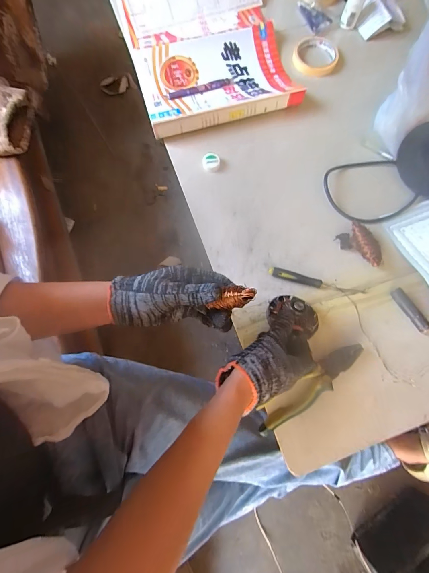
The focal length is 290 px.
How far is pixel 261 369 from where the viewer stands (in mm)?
344

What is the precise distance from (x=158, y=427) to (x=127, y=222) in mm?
764

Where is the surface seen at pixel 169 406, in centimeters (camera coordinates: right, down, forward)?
(-7.2, 19.0, 46.1)

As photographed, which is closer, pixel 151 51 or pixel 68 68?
pixel 151 51

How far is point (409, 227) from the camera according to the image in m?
0.496

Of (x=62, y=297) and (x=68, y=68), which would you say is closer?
(x=62, y=297)

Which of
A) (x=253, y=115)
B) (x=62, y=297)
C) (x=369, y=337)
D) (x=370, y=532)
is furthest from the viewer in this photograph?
(x=370, y=532)

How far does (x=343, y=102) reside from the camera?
1.917ft

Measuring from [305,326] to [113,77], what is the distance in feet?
4.057

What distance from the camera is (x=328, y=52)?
0.604 meters

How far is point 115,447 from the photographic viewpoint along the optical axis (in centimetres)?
40.9

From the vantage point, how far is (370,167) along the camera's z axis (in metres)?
0.538

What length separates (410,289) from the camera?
1.585ft

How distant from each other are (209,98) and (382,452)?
836mm

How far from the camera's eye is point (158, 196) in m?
1.028

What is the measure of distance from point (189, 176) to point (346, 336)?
1.277 ft

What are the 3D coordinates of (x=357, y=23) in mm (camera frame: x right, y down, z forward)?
(313, -574, 634)

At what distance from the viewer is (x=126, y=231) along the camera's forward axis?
104.0cm

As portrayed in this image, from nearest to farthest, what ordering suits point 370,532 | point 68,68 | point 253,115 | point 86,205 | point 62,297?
point 62,297 < point 253,115 < point 370,532 < point 86,205 < point 68,68

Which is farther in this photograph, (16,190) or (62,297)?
(16,190)

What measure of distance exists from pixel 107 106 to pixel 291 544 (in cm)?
153.9

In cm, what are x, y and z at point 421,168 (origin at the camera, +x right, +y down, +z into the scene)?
(36.9, -21.0, 51.6)

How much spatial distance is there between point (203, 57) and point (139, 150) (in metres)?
0.535
